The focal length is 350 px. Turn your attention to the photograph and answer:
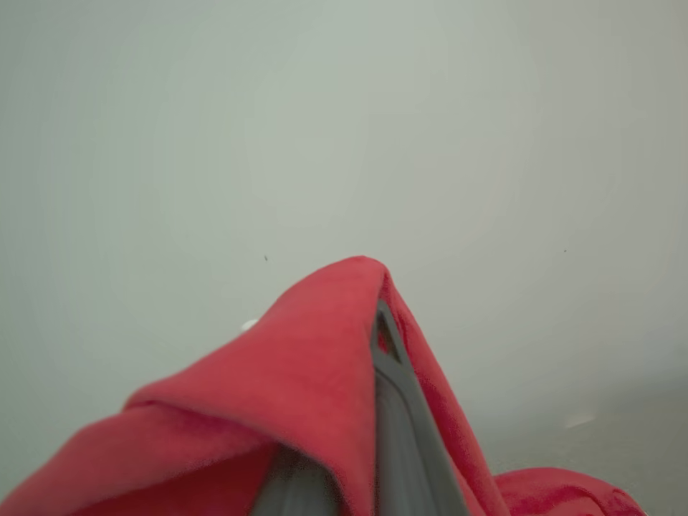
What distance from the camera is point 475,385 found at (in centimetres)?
61.6

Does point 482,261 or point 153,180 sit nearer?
point 153,180

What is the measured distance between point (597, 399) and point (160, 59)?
3.208 feet

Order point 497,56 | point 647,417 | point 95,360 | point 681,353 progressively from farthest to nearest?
point 681,353 → point 497,56 → point 95,360 → point 647,417

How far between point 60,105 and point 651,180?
39.35 inches

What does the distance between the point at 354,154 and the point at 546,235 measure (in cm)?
37.7

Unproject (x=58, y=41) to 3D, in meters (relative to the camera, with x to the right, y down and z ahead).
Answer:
(-0.382, -0.290, 0.488)

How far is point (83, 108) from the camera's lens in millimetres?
498

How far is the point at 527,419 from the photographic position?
642mm

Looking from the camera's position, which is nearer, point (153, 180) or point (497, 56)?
point (153, 180)

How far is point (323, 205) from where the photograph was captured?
556 millimetres

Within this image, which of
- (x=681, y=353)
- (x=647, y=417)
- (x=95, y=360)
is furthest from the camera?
(x=681, y=353)

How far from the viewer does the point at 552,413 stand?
650 millimetres

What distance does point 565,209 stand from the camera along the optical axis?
0.623m

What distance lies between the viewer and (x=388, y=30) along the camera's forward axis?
22.00 inches

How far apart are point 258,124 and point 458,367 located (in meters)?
0.518

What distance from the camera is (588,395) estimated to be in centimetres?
66.1

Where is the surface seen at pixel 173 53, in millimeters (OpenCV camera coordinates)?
(-238, -284, 513)

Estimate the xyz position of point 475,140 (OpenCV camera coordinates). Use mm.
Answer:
(220, -197, 590)

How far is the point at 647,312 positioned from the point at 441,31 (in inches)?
26.73

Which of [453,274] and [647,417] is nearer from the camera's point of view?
[647,417]

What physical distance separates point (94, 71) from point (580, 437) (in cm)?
79.2

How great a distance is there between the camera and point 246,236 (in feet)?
1.771
